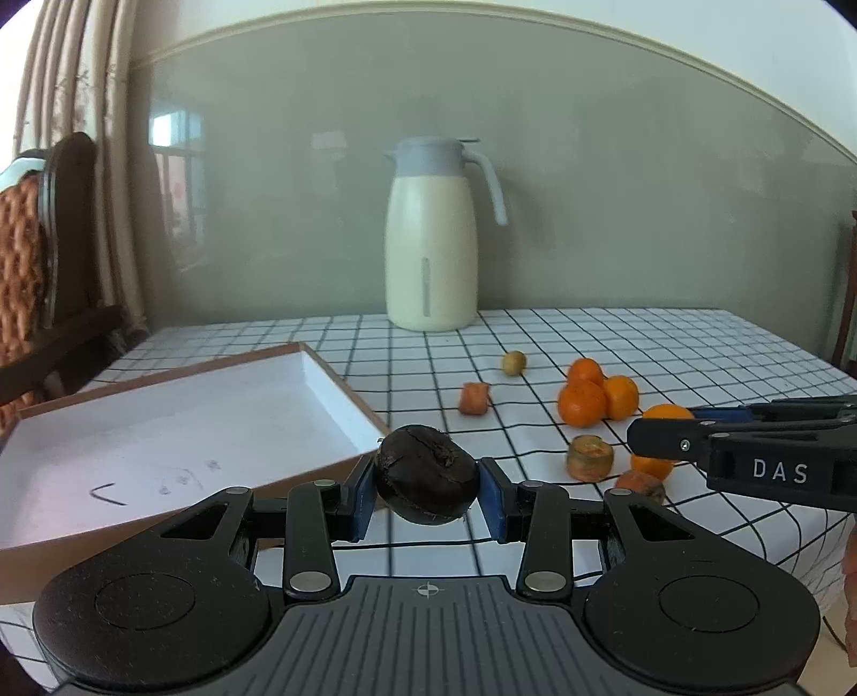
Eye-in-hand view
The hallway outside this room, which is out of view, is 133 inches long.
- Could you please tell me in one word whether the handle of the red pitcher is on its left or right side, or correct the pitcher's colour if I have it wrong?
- Cream
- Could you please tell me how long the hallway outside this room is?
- The hallway outside this room is 133 inches long.
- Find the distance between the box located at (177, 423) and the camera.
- The camera is separated from the box located at (177, 423) by 0.317 m.
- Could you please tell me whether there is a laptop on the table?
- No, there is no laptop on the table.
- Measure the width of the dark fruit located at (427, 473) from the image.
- The dark fruit located at (427, 473) is approximately 0.038 m in width.
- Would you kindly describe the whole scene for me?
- A black gripper is holding a dark, round object above a table covered with a white cloth with a black grid pattern. A shallow white tray with brown edges is on the left, some orange fruits and other small items are on the right, and a tall pitcher stands at the back. Behind the table are a shiny greenish-grey wall panel, a curtain and a wooden chair.
